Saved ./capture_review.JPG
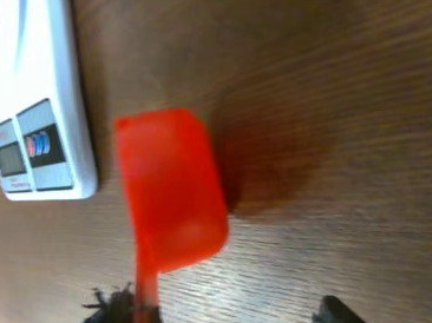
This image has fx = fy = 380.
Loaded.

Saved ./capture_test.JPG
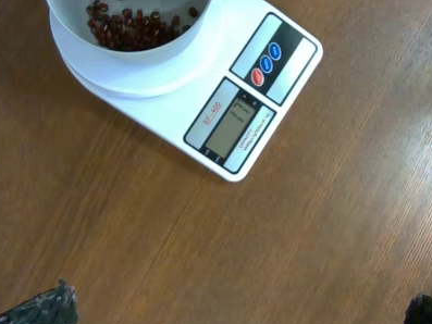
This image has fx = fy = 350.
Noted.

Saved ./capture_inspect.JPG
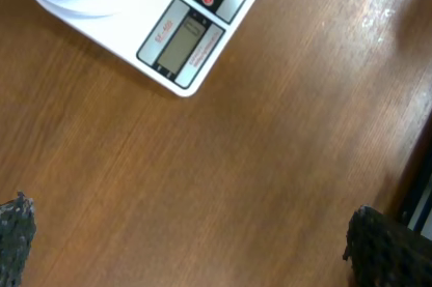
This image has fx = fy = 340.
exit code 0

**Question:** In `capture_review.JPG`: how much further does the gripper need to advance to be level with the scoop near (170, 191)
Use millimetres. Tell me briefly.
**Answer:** Looks like 41 mm.

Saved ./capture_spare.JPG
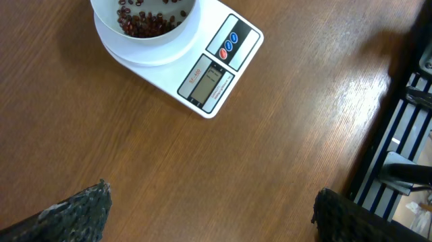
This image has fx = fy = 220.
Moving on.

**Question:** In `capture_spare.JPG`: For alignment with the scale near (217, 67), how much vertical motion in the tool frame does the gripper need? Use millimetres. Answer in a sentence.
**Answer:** That's 4 mm up, gripper frame.

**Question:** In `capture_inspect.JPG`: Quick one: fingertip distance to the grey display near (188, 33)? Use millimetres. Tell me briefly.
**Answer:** Looks like 233 mm.

